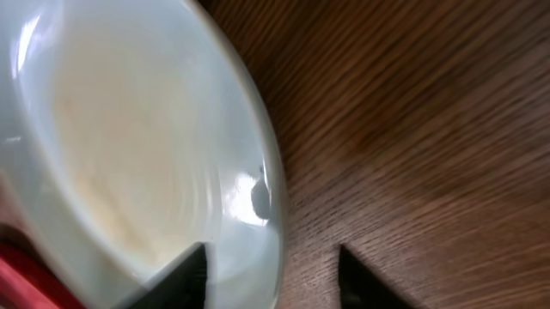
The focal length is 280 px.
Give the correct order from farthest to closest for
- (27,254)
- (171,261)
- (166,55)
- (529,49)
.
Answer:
(27,254), (171,261), (166,55), (529,49)

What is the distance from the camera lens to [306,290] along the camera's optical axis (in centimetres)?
15.0

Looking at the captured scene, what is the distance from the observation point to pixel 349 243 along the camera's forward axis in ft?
0.421

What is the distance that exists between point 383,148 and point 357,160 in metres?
0.011

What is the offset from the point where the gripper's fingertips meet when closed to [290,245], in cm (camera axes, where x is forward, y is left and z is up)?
(4.6, -0.9, -1.2)

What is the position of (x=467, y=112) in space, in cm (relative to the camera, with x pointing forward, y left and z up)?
(9.2, -6.5, 1.4)

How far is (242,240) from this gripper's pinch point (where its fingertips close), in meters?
0.039

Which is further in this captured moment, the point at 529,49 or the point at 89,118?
the point at 89,118

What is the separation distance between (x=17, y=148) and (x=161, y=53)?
0.117m

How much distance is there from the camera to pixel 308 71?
0.338 ft

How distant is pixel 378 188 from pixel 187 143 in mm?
80

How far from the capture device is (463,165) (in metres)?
0.099

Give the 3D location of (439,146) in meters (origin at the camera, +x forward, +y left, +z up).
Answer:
(0.099, -0.060, 0.003)

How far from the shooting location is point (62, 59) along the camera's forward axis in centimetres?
11.6

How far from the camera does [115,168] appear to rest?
0.136m

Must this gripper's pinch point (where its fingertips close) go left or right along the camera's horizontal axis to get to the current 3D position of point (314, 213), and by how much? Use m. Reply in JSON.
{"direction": "right", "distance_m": 0.019}

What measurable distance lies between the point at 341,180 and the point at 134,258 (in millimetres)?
128

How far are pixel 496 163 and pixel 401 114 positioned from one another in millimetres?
36

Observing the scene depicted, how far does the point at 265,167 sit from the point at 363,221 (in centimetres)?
5.0

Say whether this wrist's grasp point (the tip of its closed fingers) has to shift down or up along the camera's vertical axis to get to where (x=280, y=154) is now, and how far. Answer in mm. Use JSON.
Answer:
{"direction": "up", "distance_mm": 35}

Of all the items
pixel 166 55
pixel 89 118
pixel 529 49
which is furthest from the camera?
pixel 89 118

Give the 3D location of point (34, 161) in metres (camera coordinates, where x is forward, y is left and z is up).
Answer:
(0.155, 0.134, -0.005)

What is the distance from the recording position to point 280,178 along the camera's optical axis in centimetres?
12.0

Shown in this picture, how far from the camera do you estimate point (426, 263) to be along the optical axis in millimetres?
120

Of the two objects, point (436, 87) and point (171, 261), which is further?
point (171, 261)

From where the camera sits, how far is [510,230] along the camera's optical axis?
103mm
